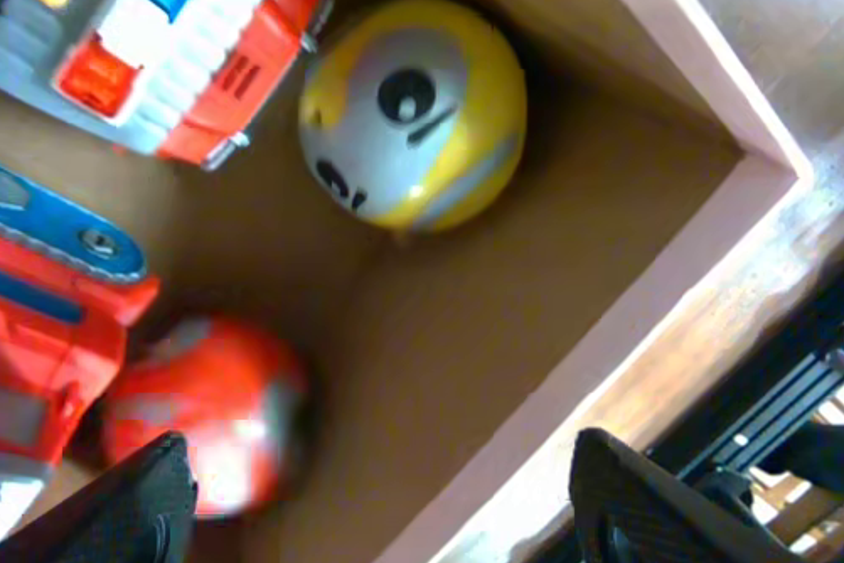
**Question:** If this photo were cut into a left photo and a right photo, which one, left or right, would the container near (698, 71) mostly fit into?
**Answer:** right

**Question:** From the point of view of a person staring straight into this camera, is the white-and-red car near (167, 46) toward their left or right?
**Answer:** right

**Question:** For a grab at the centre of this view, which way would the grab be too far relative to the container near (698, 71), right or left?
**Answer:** left

